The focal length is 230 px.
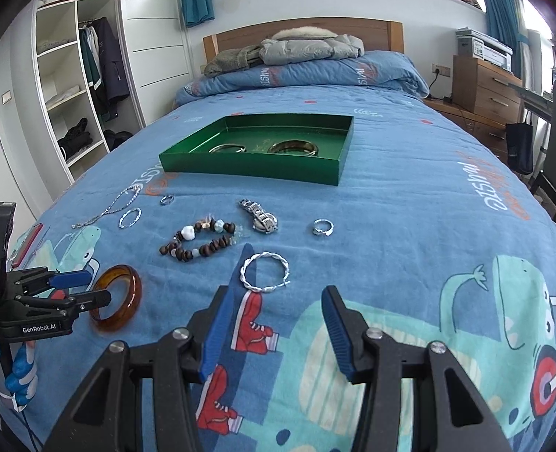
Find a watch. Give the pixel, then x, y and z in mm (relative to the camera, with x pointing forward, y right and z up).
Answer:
[259,217], at (219, -18, 9)

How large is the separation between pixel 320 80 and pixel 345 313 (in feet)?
4.226

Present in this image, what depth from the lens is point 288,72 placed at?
41.41 inches

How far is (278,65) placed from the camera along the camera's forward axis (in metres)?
1.065

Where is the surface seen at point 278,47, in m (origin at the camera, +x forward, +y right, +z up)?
(0.990, 0.000, 1.016)

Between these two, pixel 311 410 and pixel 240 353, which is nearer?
pixel 311 410

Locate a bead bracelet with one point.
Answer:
(204, 241)

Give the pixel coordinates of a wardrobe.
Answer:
(79, 86)

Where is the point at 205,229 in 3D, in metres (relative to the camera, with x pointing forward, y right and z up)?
(0.227, -0.075, -0.003)

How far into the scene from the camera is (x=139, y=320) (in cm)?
15.7

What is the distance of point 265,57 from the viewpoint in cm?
102.8

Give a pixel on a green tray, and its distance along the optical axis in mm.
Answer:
(259, 162), 281 mm

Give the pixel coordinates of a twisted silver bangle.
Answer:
(266, 272)

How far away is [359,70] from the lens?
964mm

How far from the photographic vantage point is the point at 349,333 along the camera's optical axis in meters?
0.068

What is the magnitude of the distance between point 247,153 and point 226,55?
130.4 centimetres

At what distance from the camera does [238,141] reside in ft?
1.355

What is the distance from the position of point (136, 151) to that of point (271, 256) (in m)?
0.589

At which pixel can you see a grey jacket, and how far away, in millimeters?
(310,46), 952 millimeters

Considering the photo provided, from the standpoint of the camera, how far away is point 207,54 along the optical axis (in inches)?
56.11

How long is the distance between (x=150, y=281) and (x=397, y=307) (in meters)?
0.212

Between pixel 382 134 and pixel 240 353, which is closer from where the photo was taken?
pixel 240 353

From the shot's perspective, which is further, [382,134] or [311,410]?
[382,134]
